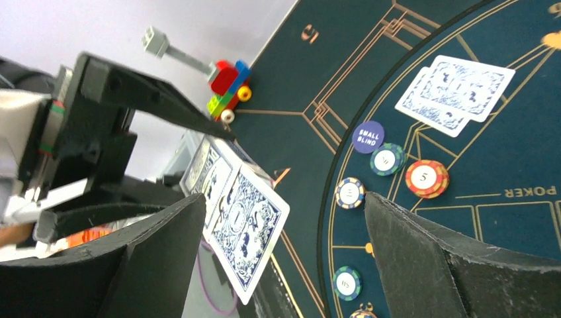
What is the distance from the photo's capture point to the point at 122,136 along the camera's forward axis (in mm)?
214

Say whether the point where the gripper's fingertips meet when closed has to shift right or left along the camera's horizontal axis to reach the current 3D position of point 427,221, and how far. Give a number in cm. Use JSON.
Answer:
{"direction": "right", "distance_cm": 5.2}

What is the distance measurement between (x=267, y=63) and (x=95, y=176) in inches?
18.64

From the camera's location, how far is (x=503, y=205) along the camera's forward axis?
288 millimetres

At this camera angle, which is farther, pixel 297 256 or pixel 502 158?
pixel 297 256

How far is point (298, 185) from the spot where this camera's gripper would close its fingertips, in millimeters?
328

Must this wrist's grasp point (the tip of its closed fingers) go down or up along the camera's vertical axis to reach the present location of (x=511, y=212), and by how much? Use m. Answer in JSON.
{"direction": "down", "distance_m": 0.023}

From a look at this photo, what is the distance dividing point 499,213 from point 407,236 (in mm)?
261

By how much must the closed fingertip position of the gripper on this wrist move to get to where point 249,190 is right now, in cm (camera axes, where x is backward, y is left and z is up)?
(-3.7, 2.2, 0.8)

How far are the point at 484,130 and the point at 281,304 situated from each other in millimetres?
365

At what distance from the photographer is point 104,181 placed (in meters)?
0.211

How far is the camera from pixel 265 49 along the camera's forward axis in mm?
623

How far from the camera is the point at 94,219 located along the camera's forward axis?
0.627 feet

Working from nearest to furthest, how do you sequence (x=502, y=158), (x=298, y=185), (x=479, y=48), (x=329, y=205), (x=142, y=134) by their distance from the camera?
(x=502, y=158), (x=479, y=48), (x=329, y=205), (x=298, y=185), (x=142, y=134)

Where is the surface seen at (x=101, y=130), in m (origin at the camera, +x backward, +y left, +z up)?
(-0.190, 0.123, 0.021)

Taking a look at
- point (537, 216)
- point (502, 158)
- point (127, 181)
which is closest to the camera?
point (127, 181)

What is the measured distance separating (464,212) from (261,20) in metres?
0.554

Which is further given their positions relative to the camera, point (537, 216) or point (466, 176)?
point (466, 176)

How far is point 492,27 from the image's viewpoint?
331 mm

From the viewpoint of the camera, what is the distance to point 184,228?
0.117m

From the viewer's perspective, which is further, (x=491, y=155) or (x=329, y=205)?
(x=329, y=205)

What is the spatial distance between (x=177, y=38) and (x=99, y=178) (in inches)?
18.96

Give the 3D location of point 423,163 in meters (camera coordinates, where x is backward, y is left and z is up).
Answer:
(-0.326, -0.157, -0.001)

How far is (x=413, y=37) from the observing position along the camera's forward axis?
1.306 feet

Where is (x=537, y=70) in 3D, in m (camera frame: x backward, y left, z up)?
(-0.294, -0.261, 0.096)

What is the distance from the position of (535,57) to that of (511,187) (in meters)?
0.139

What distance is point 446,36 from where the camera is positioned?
14.36 inches
